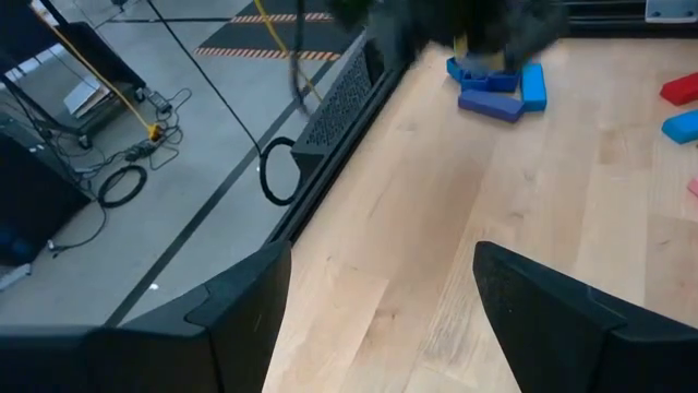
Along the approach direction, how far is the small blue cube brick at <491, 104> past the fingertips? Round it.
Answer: 33 centimeters
